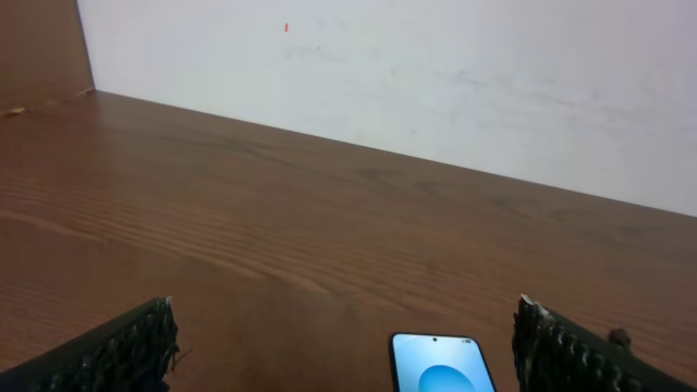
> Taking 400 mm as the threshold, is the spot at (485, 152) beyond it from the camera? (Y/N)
Y
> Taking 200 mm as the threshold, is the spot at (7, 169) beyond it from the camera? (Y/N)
Y
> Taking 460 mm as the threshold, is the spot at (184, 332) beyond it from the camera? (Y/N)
N
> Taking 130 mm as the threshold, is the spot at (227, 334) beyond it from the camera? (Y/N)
Y
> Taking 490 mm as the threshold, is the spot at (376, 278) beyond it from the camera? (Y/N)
N
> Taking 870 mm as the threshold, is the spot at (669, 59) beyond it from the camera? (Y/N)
N
